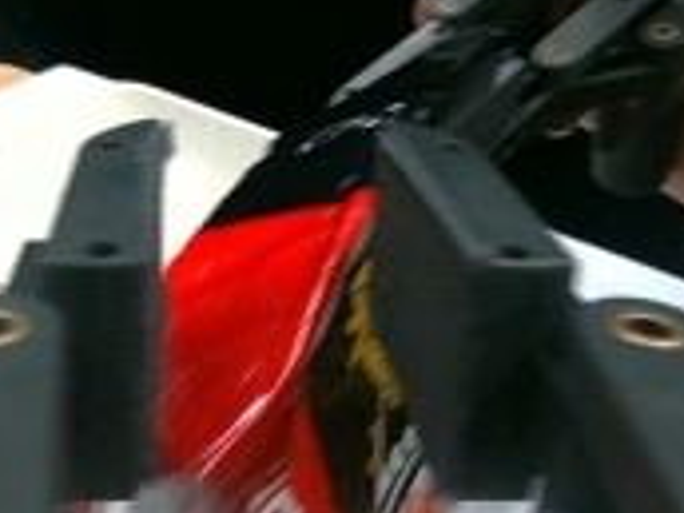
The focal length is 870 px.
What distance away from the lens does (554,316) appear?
0.083m

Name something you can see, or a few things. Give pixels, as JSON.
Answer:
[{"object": "packet", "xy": [272, 355]}]

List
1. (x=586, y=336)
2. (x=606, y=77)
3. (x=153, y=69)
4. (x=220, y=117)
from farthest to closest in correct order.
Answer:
(x=153, y=69)
(x=220, y=117)
(x=606, y=77)
(x=586, y=336)

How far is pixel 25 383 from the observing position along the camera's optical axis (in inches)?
2.64

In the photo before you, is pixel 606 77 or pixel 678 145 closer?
pixel 606 77

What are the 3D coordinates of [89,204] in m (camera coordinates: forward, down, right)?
(0.095, -0.006, -0.029)

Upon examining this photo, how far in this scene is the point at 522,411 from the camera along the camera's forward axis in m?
0.088

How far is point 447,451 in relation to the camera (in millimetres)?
91

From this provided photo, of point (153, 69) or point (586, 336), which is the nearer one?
point (586, 336)

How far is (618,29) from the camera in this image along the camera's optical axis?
20.1 cm

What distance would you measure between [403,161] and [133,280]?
0.036m

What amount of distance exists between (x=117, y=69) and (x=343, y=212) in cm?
145.5

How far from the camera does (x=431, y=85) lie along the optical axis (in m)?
0.196

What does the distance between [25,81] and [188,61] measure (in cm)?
79.5

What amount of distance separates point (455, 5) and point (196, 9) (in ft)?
4.148

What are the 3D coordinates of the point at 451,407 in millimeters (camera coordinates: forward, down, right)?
(90, 15, 11)

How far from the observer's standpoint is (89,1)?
1494 millimetres

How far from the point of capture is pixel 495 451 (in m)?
0.089
